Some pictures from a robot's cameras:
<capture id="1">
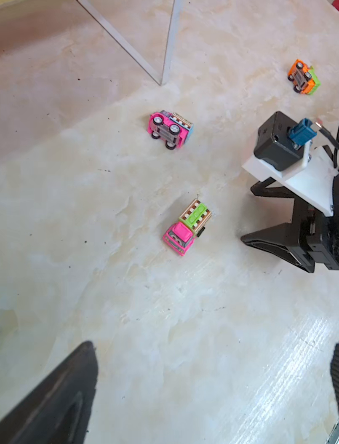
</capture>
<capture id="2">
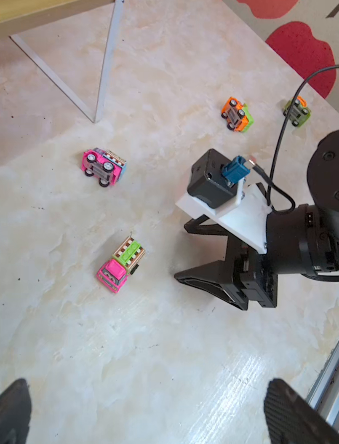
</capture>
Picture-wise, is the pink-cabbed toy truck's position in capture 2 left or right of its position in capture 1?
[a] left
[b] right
[a]

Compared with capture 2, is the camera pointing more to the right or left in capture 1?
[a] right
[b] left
[b]

